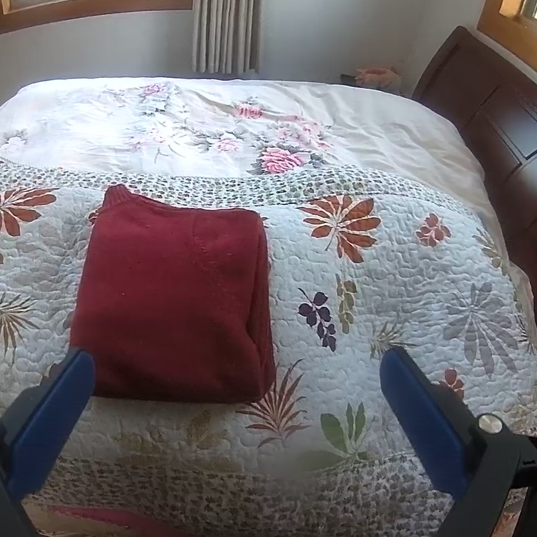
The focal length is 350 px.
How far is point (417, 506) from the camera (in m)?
0.370
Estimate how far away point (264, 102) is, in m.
1.213
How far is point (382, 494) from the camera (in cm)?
39.4
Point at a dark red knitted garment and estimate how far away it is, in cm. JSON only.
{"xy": [177, 300], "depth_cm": 38.9}
